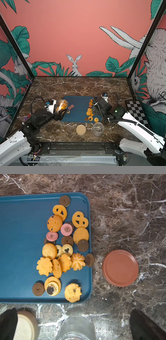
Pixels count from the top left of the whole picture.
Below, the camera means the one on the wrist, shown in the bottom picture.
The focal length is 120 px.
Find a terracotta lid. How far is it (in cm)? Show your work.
Pixel: (120, 268)
Endpoints: (101, 268), (138, 268)
Size in the image = 138 - 101 = 37 px
Actual size ≈ 8.4 cm
Distance = focal length * actual size / size in the image = 120 * 8.4 / 37 = 27.2 cm
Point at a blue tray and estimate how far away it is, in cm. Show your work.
Pixel: (14, 285)
Endpoints: (19, 303), (20, 195)
Size in the image = sqrt((20 - 19)^2 + (303 - 195)^2) = 108 px
Actual size ≈ 27.5 cm
Distance = focal length * actual size / size in the image = 120 * 27.5 / 108 = 30.6 cm
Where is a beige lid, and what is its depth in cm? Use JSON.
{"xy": [25, 331], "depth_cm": 27.8}
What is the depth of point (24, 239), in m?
0.329
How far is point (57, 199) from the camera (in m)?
0.343
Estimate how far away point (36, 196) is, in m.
0.346
